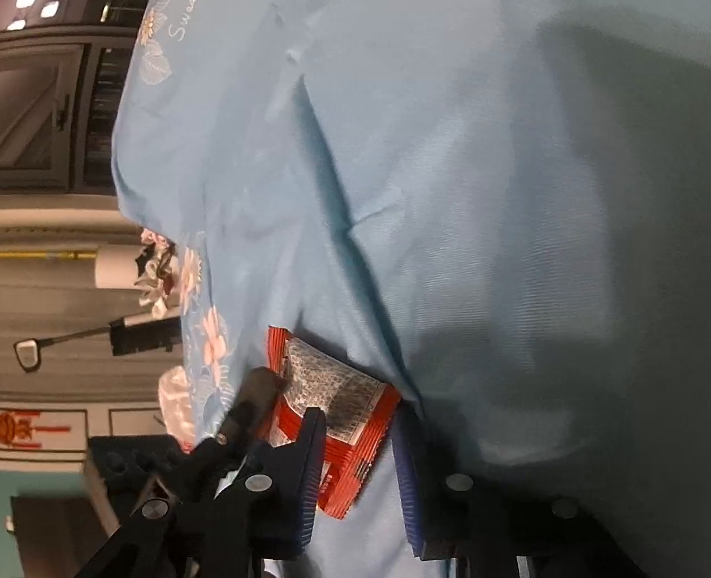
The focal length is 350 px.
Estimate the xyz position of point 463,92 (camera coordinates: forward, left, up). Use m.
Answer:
(0.096, -0.034, 0.064)

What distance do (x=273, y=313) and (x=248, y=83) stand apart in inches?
11.21

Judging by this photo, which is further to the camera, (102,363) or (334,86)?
(102,363)

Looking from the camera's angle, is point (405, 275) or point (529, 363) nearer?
point (529, 363)

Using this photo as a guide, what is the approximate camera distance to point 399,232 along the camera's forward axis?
0.389 feet

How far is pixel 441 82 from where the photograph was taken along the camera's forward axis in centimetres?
10.4

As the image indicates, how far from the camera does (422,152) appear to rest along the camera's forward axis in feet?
0.364

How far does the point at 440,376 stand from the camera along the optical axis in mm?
98

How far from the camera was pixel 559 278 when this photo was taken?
70 mm

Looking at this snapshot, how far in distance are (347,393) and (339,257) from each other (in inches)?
2.17

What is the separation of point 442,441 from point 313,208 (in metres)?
0.120

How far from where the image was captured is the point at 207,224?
1.312ft

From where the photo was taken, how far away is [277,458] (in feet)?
0.279

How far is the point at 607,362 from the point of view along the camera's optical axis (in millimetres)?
58

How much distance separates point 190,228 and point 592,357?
1.803 ft

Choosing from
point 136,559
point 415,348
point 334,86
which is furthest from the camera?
point 334,86

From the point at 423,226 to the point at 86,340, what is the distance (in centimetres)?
201.8

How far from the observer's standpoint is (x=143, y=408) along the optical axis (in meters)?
2.034

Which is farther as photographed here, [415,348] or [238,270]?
[238,270]

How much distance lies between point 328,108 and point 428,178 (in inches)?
3.73

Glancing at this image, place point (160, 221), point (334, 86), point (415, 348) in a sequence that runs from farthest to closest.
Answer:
point (160, 221) → point (334, 86) → point (415, 348)

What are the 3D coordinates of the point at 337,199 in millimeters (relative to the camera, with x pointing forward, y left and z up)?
(153, 8, 40)

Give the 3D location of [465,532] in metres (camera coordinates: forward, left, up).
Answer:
(0.058, -0.024, -0.051)
